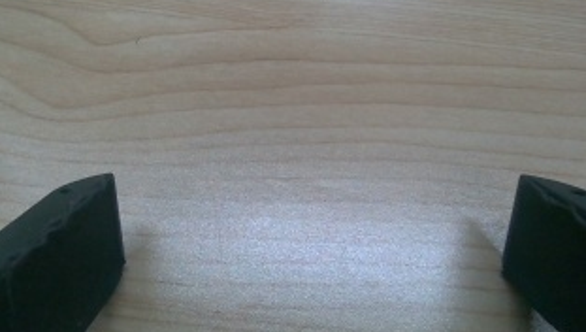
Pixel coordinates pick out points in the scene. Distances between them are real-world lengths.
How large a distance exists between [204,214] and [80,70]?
0.063 m

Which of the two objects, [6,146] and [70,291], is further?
[6,146]

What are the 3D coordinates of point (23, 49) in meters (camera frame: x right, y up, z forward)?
(-0.088, 0.038, 0.129)

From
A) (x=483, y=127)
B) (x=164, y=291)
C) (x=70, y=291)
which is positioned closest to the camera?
(x=70, y=291)

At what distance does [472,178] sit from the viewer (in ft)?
0.390

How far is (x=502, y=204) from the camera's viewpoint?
11.6 cm

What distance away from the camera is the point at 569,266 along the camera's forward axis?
7.4cm

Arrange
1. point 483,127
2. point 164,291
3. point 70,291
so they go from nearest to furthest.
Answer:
point 70,291 → point 164,291 → point 483,127

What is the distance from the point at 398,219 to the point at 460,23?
0.075 metres

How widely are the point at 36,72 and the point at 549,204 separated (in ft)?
0.466

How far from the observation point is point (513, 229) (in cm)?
8.7

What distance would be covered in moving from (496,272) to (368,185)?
40mm

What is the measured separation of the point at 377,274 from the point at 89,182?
0.072 meters

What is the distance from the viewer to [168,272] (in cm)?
10.4

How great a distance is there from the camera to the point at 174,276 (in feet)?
0.341

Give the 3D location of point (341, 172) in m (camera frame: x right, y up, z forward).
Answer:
(0.014, -0.002, 0.118)

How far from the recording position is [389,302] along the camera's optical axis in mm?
104

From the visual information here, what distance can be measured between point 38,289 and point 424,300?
8.6 cm

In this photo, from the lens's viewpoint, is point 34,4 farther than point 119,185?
Yes

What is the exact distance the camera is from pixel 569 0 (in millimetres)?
147

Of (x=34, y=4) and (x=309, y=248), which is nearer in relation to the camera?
(x=309, y=248)

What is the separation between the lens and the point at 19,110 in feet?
0.394

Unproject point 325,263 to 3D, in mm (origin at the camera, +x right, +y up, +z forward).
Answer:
(8, -25, 107)
